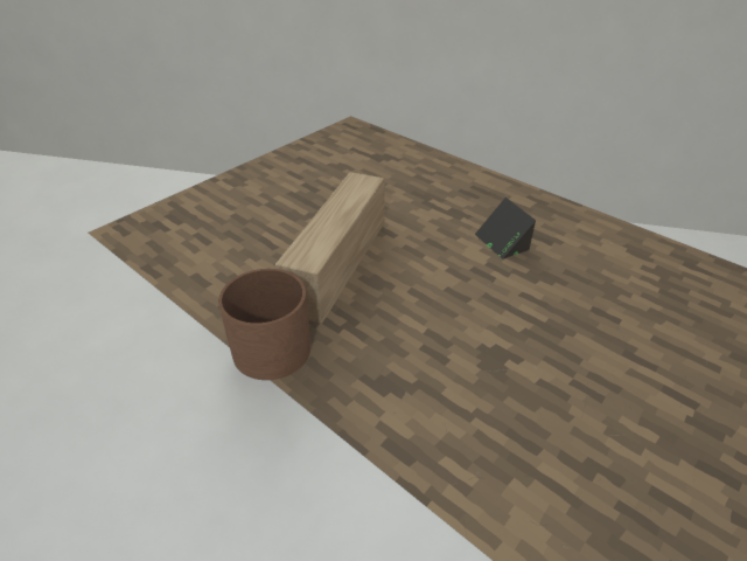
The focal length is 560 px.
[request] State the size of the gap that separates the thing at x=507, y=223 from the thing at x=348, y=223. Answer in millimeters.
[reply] approximately 107 mm
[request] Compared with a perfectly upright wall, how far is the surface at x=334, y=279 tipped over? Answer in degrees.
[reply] approximately 0 degrees
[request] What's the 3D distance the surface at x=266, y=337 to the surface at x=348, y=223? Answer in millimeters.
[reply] approximately 160 mm
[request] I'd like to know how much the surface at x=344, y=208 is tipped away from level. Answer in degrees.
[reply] approximately 0 degrees
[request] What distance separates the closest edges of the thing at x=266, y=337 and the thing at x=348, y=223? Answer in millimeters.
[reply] approximately 10 mm
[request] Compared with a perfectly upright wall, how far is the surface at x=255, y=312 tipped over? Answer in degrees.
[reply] approximately 1 degree
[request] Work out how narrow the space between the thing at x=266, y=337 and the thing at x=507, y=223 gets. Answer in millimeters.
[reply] approximately 234 mm
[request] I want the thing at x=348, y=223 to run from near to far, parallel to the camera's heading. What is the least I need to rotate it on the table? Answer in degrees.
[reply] approximately 20 degrees
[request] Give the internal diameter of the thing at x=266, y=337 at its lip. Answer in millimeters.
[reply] approximately 66 mm
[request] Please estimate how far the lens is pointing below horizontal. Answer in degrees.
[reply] approximately 40 degrees
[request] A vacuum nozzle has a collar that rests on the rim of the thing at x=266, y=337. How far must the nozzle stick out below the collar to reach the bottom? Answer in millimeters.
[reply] approximately 59 mm
